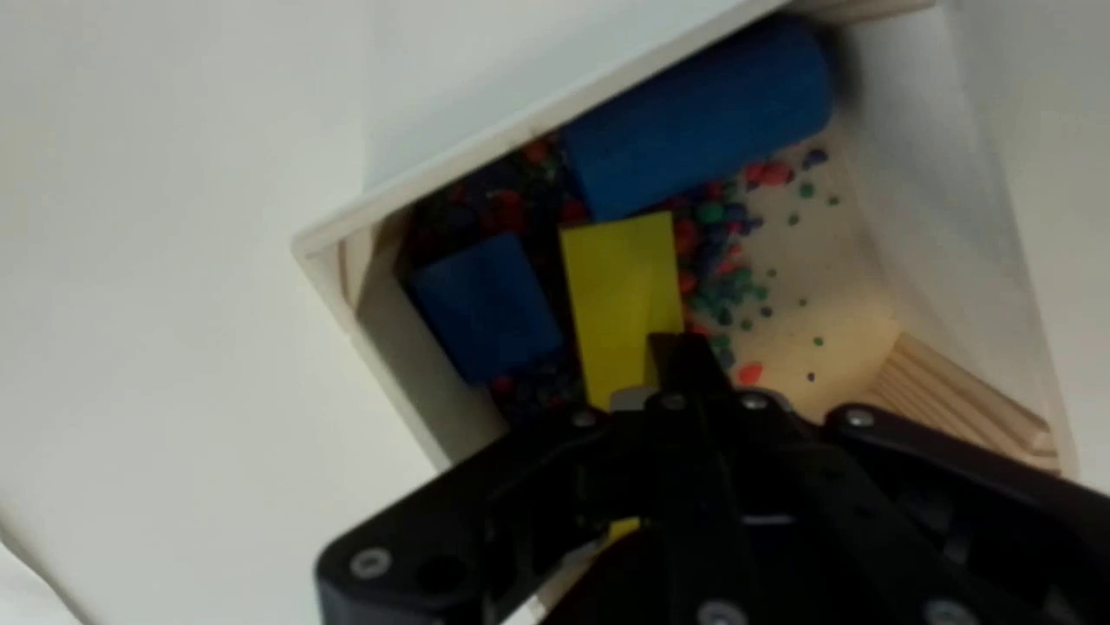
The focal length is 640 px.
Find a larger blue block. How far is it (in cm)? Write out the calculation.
Pixel: (738, 102)
Opposite edges: (579, 182), (824, 59)
Size in the image = sqrt((824 - 579)^2 + (182 - 59)^2) = 274 px
Physical size: about 5.9 cm
Depth = focal length * physical size / size in the image = 640 * 5.9 / 274 = 13.8 cm
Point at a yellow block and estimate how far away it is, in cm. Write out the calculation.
Pixel: (618, 254)
Opposite edges: (575, 320), (680, 303)
Size in the image = sqrt((680 - 575)^2 + (320 - 303)^2) = 106 px
Physical size: about 2.8 cm
Depth = focal length * physical size / size in the image = 640 * 2.8 / 106 = 16.9 cm
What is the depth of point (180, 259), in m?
0.180
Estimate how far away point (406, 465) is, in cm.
20.5
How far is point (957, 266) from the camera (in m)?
0.145
